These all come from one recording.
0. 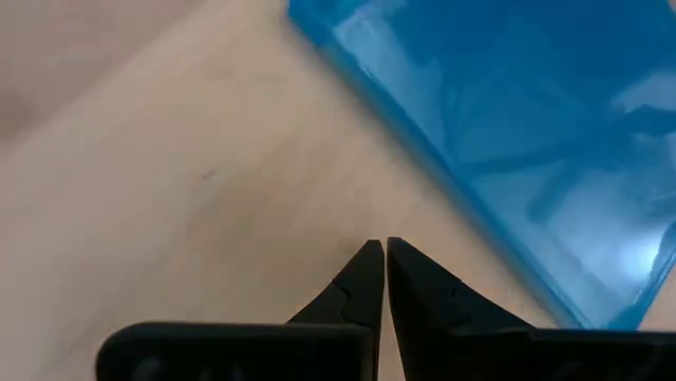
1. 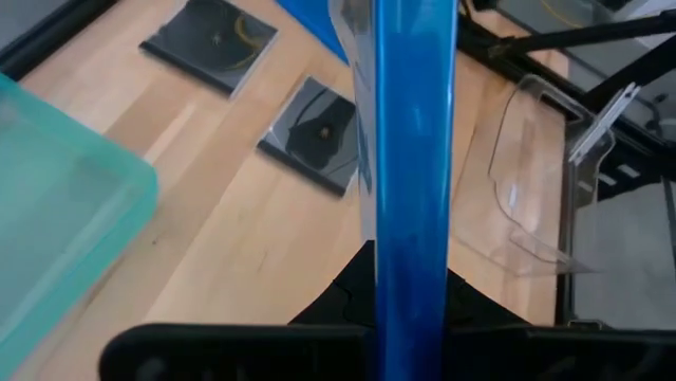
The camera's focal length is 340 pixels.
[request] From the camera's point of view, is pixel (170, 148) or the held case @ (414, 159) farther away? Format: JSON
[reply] {"value": "pixel (170, 148)"}
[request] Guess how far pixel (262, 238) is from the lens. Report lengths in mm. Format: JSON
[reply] {"value_mm": 384}
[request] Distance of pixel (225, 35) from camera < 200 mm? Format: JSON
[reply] {"value": false}
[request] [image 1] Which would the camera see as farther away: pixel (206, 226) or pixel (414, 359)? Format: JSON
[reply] {"value": "pixel (206, 226)"}
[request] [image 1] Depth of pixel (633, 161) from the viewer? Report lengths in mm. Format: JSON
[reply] {"value_mm": 684}
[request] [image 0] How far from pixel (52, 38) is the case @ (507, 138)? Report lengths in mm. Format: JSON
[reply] {"value_mm": 156}
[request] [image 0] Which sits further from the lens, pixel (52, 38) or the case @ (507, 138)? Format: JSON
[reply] {"value": "case @ (507, 138)"}
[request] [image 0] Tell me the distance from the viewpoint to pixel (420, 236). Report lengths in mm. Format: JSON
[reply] {"value_mm": 124}
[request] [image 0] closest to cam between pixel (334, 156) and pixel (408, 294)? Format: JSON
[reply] {"value": "pixel (408, 294)"}
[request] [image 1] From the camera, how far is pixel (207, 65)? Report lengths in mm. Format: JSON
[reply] {"value_mm": 439}
